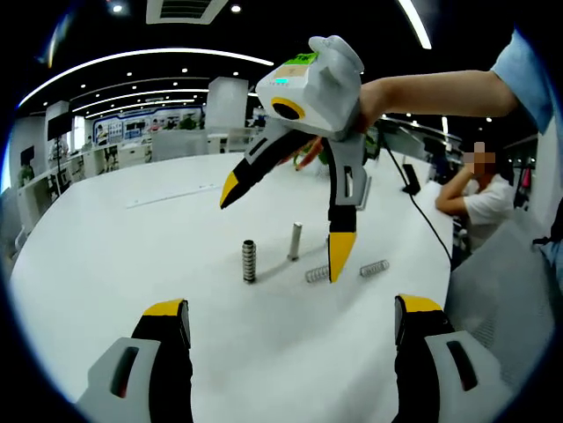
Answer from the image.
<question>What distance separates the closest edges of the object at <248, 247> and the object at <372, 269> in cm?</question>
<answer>14.5</answer>
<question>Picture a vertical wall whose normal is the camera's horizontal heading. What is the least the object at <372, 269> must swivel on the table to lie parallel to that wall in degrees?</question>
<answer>18</answer>
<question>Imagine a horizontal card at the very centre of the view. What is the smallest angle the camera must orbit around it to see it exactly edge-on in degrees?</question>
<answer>25</answer>
